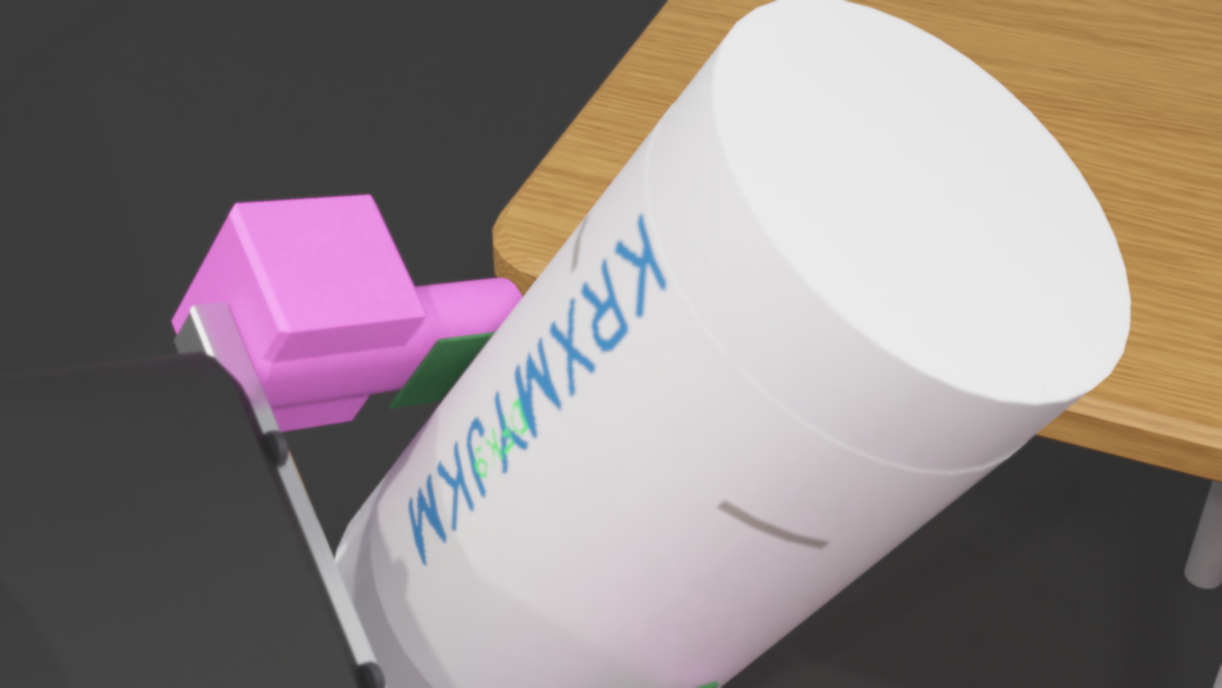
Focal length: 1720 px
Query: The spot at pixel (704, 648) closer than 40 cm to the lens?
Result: yes
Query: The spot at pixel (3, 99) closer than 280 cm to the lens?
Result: yes
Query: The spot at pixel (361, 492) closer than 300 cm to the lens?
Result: yes
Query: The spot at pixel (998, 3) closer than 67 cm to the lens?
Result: no
